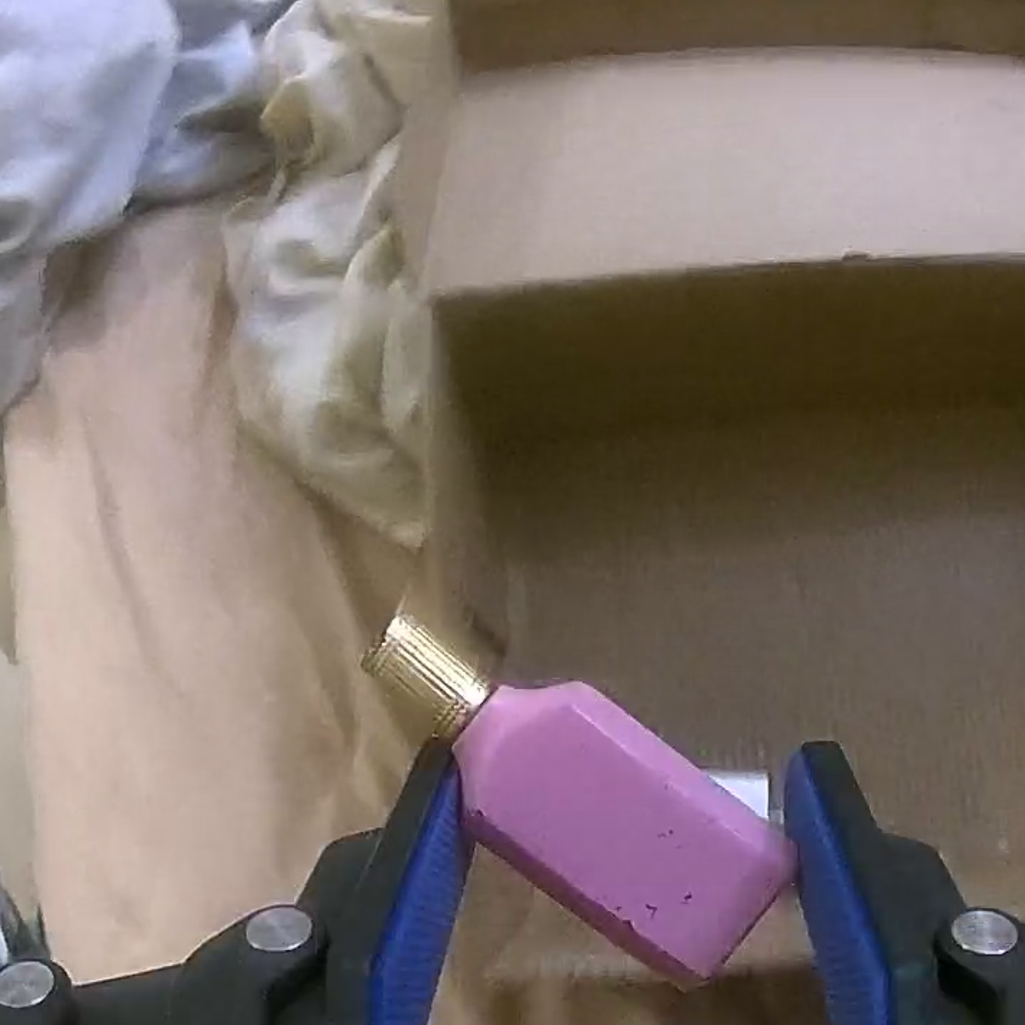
### Does the width of the pink bottle exceed 4 centimetres?
Nope.

### Give me the range from the camera to the tan sheet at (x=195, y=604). No need to be exact. Write numbers in words.
Thirty-four centimetres.

### Camera-wise, the cardboard box or the pink bottle, which is closer?
The pink bottle.

